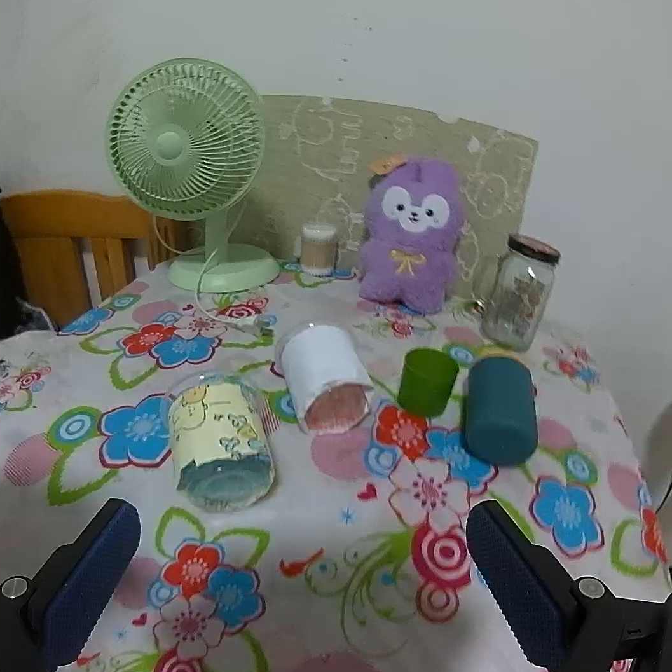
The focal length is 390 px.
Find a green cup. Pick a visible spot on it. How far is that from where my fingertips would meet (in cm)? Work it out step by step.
Where the fingertips would meet: at (306, 499), depth ≈ 12.9 cm
Green cup: at (431, 372), depth ≈ 34.7 cm
Ahead = object depth - fingertip depth = 34.7 - 12.9 = 21.8 cm
Right of the fingertips ≈ 11.7 cm
Down from the fingertips ≈ -5.4 cm
Total distance = √(ahead² + right² + down²) = √(21.8² + 11.7² + (-5.4)²) = 25.3 cm
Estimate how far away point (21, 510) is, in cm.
23.1
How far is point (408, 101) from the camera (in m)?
0.435
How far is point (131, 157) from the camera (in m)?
0.389
